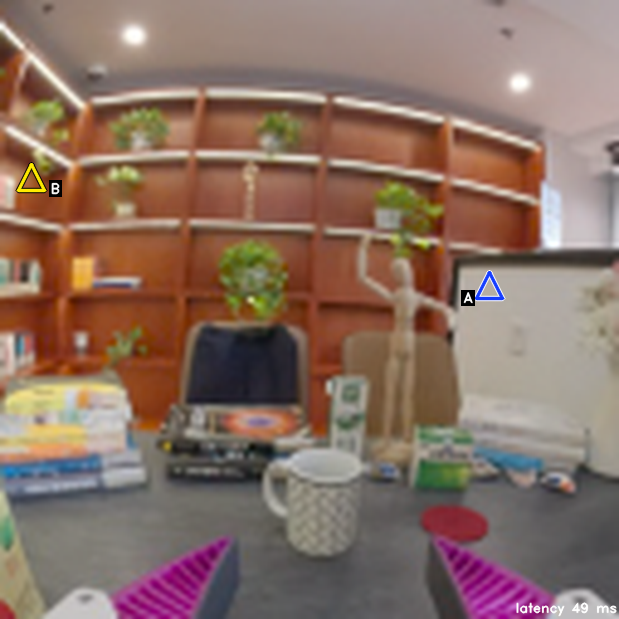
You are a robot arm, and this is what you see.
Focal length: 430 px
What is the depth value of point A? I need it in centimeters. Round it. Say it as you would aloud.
One hundred thirty-six centimetres.
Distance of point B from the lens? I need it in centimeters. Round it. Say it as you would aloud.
Two hundred seventeen centimetres.
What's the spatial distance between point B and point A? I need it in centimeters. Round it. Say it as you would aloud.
Two hundred sixty-three centimetres.
